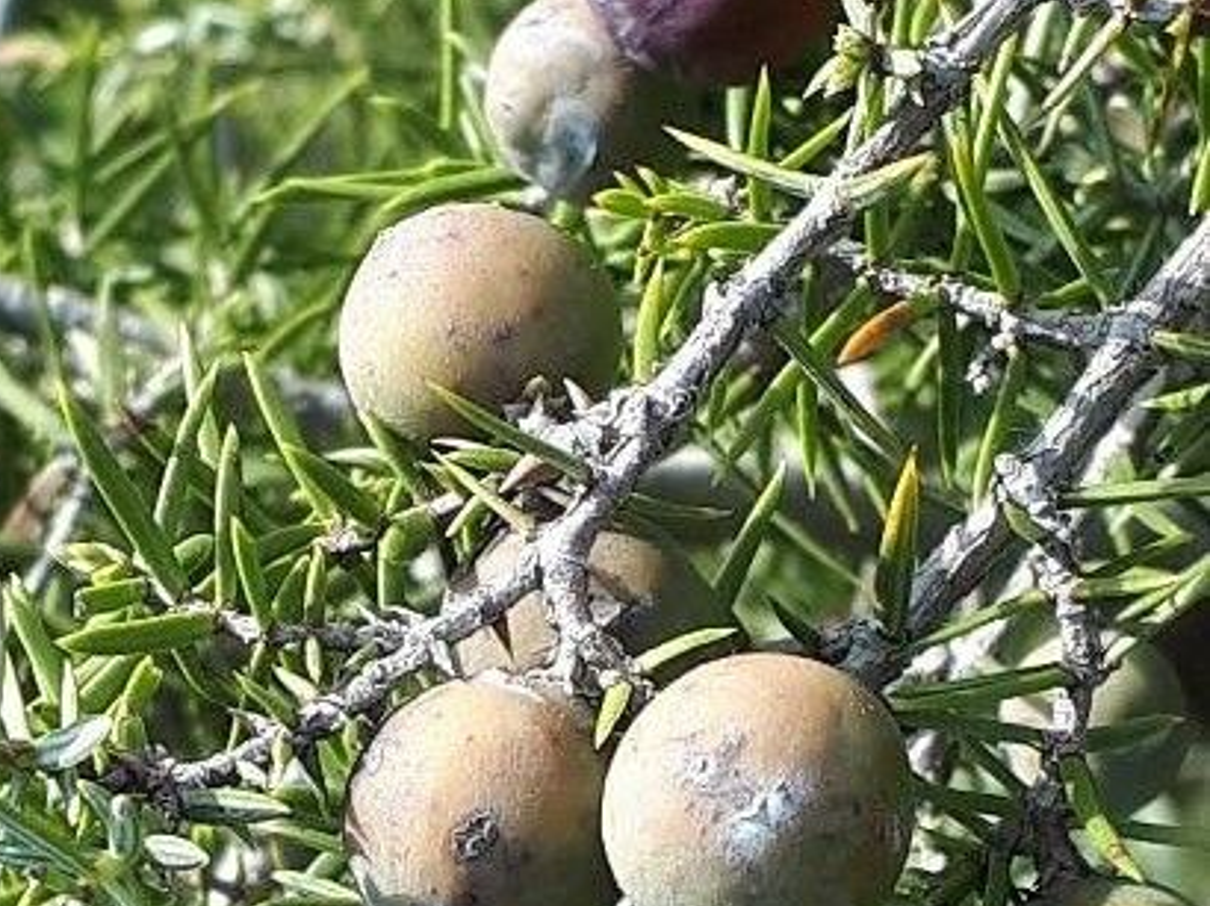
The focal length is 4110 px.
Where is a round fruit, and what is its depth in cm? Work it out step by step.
Location: (759, 807)
Edge pixels: (627, 892), (892, 721)
Size in the image = √((892 - 627)² + (892 - 721)²) = 315 px
Actual size ≈ 1.4 cm
Distance from the camera = focal length × actual size / size in the image = 4110 × 1.4 / 315 = 18.3 cm
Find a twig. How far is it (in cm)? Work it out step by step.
Location: (996, 305)
Edge pixels: (833, 255), (1149, 343)
Size in the image = √((1149 - 833)² + (343 - 255)²) = 328 px
Actual size ≈ 1.7 cm
Distance from the camera = focal length × actual size / size in the image = 4110 × 1.7 / 328 = 21.3 cm
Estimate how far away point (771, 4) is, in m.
0.218
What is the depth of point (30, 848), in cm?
19.0
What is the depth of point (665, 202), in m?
0.204
